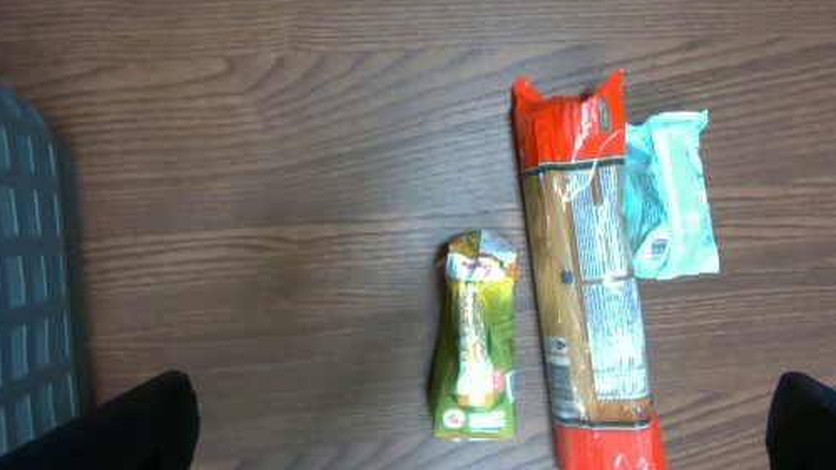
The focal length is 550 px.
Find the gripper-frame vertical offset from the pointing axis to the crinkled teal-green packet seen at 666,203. 3.8in down
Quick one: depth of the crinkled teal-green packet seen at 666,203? 15.6in
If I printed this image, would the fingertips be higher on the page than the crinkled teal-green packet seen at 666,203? no
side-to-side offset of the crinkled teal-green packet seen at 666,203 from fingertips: 5.5in right
